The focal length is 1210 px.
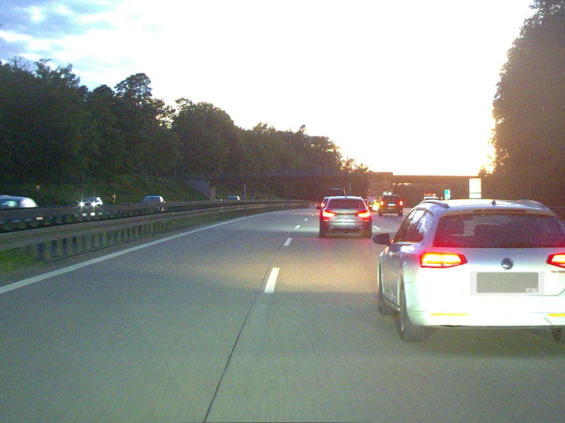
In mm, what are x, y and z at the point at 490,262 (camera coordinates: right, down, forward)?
(1713, 420, 9995)

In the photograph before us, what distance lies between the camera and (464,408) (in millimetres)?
8551

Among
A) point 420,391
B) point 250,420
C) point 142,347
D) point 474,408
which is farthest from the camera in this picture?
point 142,347

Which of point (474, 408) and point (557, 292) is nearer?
point (474, 408)

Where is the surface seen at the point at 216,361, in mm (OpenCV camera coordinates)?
(-585, 1325, 10766)

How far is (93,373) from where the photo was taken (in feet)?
33.1

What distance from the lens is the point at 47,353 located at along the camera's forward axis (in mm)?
11356

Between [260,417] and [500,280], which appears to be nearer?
[260,417]

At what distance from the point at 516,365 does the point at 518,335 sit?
631mm

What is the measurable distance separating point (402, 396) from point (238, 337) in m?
3.83

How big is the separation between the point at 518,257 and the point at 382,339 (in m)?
2.86

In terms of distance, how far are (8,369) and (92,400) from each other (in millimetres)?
1665

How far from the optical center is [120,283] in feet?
65.3

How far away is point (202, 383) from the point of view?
9.56m

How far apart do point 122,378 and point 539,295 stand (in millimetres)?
3466

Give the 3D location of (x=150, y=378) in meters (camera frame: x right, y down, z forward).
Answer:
(-1.07, 1.35, 9.82)

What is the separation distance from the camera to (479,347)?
10035 mm

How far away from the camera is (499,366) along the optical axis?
10514mm

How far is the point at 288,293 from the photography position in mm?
17866

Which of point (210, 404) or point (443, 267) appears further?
point (443, 267)

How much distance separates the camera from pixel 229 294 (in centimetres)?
1779

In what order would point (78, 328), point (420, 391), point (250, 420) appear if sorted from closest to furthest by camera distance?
point (250, 420) → point (420, 391) → point (78, 328)

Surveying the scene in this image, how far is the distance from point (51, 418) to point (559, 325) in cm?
426
